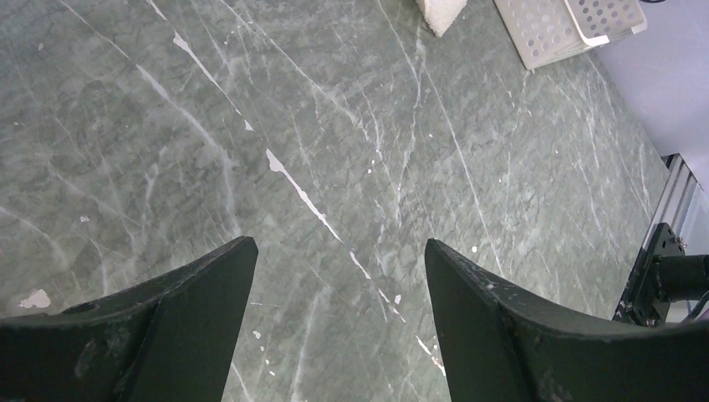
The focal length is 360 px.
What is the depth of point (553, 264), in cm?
44.3
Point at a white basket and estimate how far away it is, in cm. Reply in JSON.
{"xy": [557, 28], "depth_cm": 44.9}
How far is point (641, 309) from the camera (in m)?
0.499
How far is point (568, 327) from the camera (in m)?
0.063
